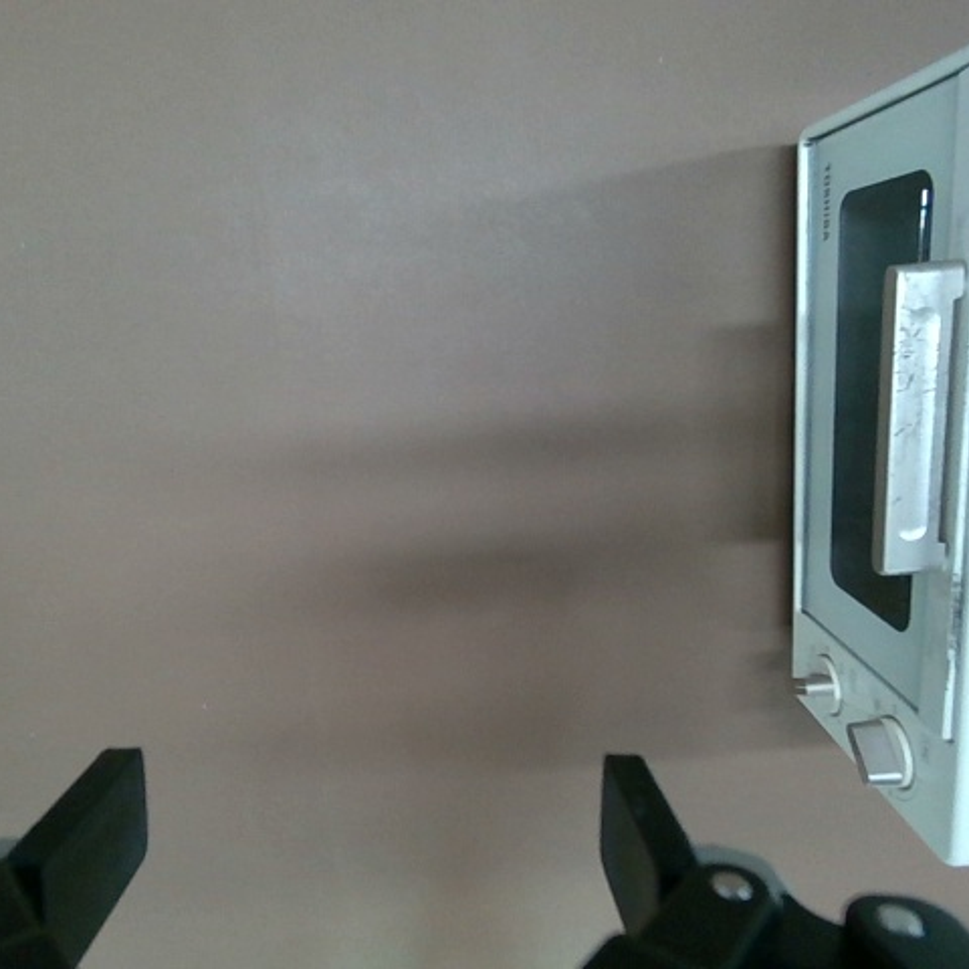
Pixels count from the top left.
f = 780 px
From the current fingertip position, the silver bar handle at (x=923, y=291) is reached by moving 20.6 cm right, 11.1 cm up and 17.5 cm forward.
